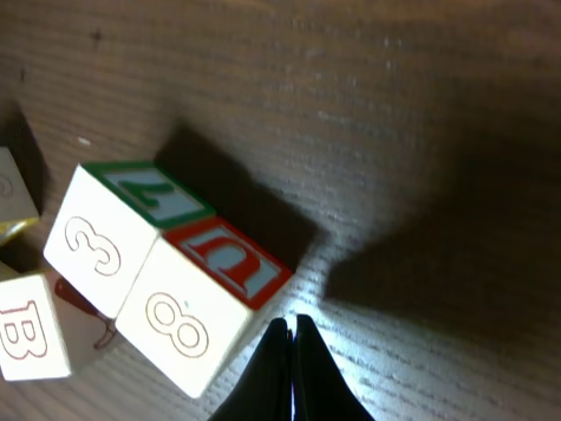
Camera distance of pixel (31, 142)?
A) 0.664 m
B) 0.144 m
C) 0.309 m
B) 0.144 m
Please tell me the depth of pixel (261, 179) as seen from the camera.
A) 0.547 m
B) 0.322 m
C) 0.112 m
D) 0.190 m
C) 0.112 m
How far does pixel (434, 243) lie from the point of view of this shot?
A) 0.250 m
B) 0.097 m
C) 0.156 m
B) 0.097 m
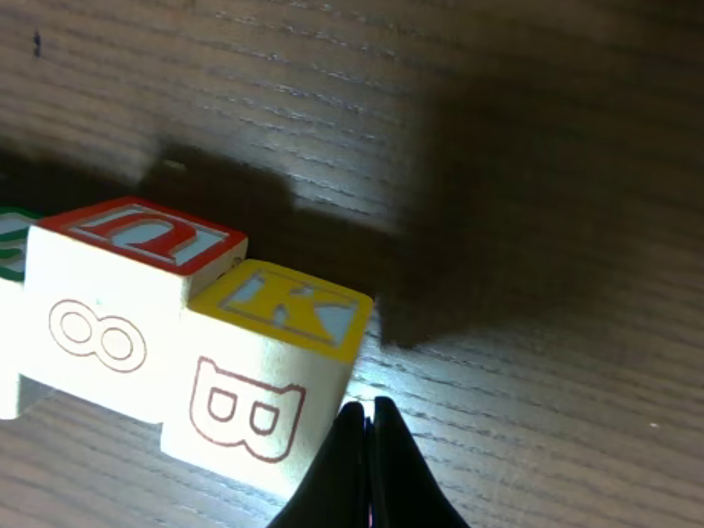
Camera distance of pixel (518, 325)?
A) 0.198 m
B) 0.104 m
B) 0.104 m
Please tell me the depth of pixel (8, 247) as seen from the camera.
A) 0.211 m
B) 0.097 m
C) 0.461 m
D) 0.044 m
B) 0.097 m
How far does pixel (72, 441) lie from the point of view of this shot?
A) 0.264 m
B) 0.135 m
B) 0.135 m
